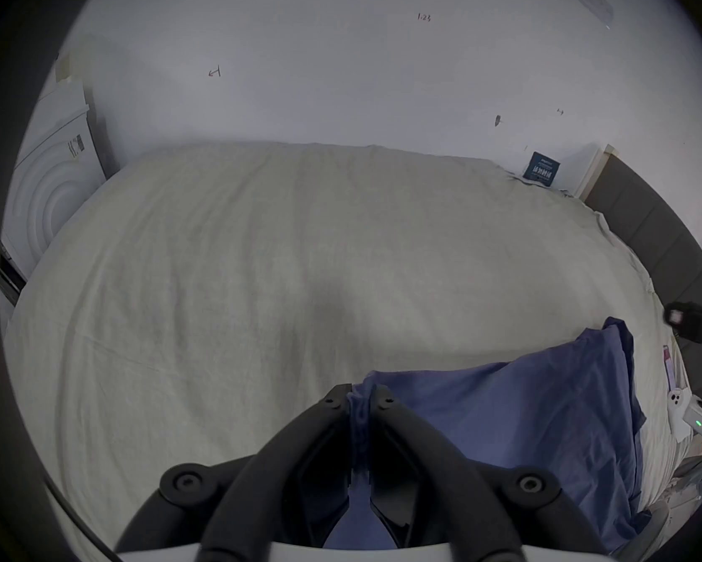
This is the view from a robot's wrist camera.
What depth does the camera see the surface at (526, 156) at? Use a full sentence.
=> Seen from the camera, the surface at (526, 156) lies at a depth of 27.1 in.
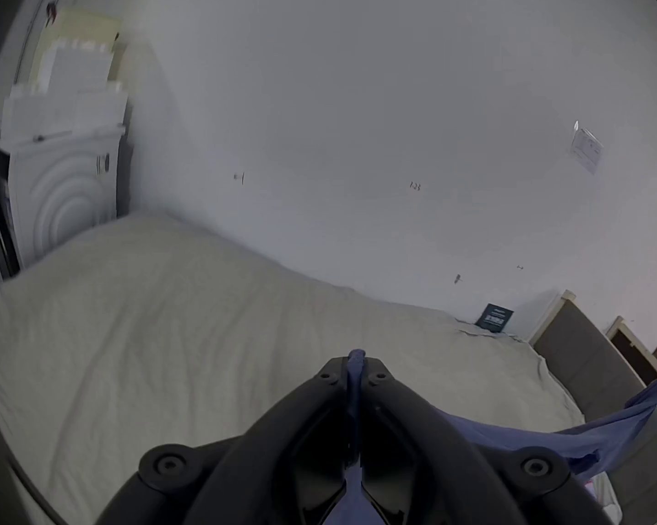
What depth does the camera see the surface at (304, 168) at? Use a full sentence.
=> Seen from the camera, the surface at (304, 168) lies at a depth of 35.2 in.
